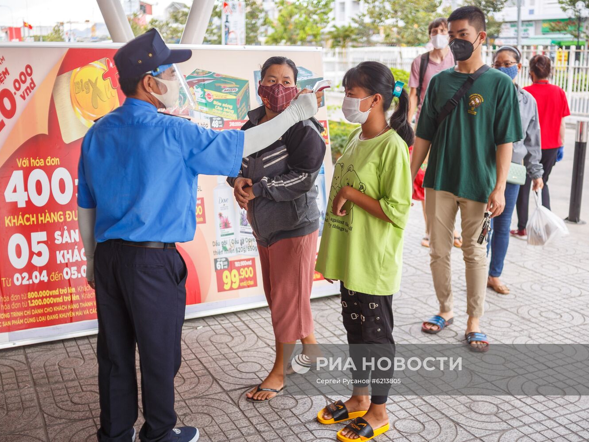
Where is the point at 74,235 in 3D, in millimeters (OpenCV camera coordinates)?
(-1516, 102, 4152)

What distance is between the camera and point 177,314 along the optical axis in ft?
9.11

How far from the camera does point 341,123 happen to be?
11.6 m

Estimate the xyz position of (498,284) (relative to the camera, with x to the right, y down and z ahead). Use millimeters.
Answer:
(1718, 537, 5083)

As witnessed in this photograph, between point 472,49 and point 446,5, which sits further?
point 446,5

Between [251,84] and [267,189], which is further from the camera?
[251,84]

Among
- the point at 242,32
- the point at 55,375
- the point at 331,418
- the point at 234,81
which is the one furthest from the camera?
the point at 242,32

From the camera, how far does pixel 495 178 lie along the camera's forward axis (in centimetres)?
394

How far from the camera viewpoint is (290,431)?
122 inches

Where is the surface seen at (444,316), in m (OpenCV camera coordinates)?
(1.09, 0.69, 4.39)

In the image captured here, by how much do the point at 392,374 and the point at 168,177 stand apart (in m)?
1.45

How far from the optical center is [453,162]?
13.1 ft

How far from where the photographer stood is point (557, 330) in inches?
170

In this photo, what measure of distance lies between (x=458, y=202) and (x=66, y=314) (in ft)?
9.21

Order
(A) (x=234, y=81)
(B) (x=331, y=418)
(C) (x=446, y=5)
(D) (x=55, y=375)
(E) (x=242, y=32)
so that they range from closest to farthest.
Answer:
(B) (x=331, y=418), (D) (x=55, y=375), (A) (x=234, y=81), (E) (x=242, y=32), (C) (x=446, y=5)

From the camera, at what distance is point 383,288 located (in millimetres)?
2974

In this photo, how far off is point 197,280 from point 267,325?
2.02 feet

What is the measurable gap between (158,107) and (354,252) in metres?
1.16

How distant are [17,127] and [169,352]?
2.10 metres

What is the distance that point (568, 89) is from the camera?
54.4 ft

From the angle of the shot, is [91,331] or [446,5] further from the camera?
[446,5]

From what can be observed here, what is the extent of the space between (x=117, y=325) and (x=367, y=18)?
86.6 ft

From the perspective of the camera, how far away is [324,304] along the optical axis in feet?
16.0
